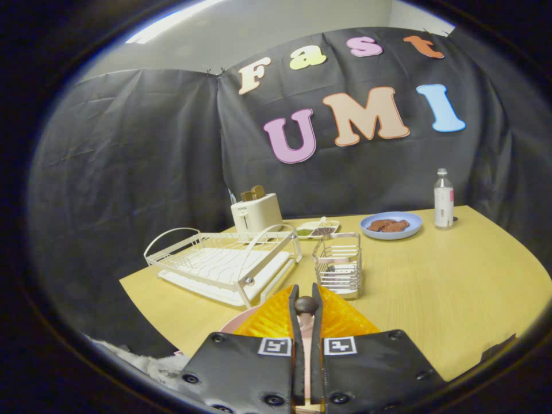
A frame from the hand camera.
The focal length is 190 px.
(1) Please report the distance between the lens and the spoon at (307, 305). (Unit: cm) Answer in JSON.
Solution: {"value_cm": 10.2}
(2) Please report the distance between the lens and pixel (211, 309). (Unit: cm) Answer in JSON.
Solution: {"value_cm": 30.6}
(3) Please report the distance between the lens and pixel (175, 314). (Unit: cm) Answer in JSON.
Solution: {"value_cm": 28.7}
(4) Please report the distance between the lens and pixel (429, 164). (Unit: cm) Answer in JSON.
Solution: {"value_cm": 56.6}
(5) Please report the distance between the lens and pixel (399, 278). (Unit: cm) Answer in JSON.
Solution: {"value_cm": 27.1}
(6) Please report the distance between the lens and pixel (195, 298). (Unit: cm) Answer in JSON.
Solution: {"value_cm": 34.8}
